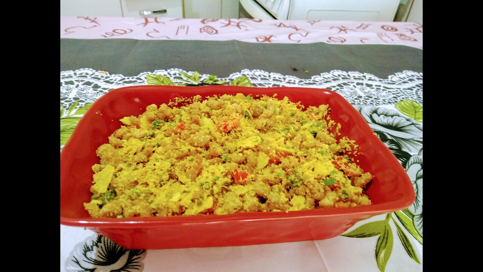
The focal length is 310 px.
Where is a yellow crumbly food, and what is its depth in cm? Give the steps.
Location: (225, 159)
Endpoints: (93, 167), (354, 153)
Span in pixels = √((354 - 93)² + (167 - 153)²) = 261 px
Actual span ≈ 21.6 cm
Distance = focal length × actual span / span in pixels = 310 × 21.6 / 261 = 25.7 cm
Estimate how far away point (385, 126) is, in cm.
37.4
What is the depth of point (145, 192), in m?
0.234
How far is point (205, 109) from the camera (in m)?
0.303
